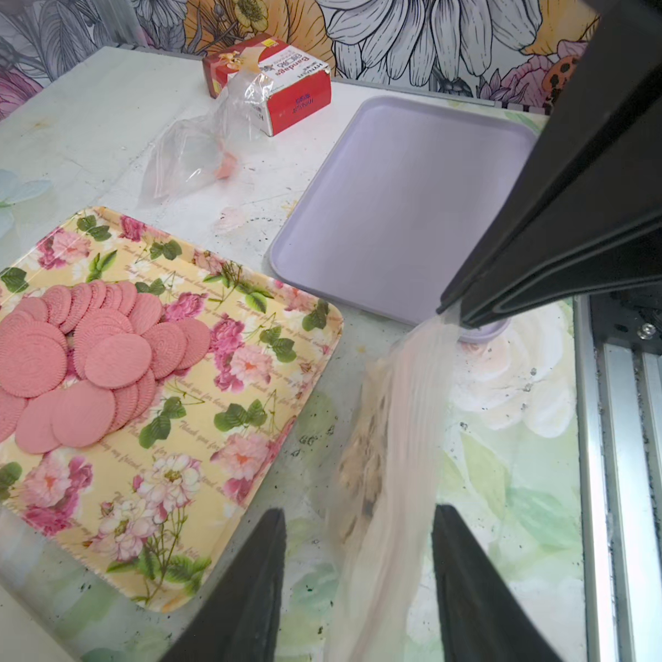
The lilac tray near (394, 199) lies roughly 35 cm from the fingertips.
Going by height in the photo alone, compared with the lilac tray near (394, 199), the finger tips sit lower.
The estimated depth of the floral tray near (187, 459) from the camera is 26 cm.
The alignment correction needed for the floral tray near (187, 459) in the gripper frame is 12 cm to the left and 11 cm down.
